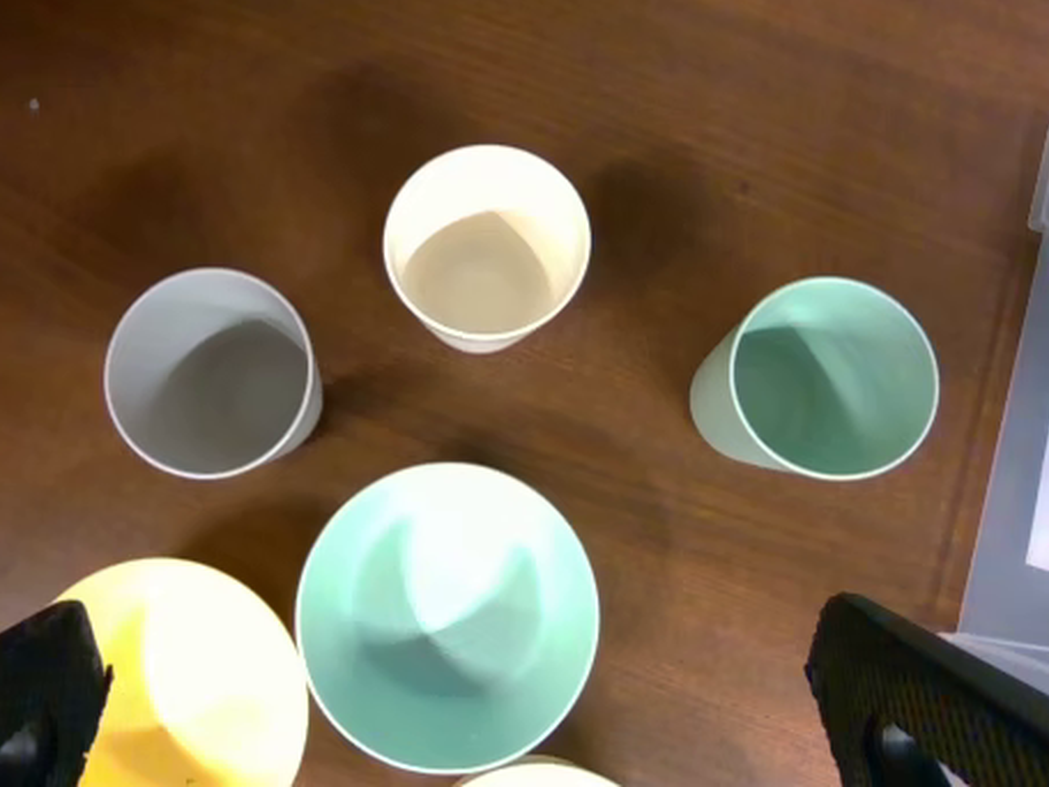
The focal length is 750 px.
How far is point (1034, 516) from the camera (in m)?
0.35
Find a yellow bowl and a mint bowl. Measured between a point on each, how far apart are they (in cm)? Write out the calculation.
Yellow bowl: at (187, 686), depth ~ 33.3 cm
Mint bowl: at (449, 617), depth ~ 33.9 cm
Gap in the image plane ~ 12.1 cm
Depth gap = 33.9 - 33.3 = 0.6 cm
Distance = sqrt(gap in the image plane**2 + depth gap**2) = sqrt(12.1**2 + 0.6**2) = 12.1 cm
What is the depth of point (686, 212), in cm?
37.3
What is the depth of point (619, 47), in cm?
38.8
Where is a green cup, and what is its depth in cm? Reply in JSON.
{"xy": [833, 380], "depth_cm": 33.4}
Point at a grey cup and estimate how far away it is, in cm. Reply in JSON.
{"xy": [208, 373], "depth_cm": 35.3}
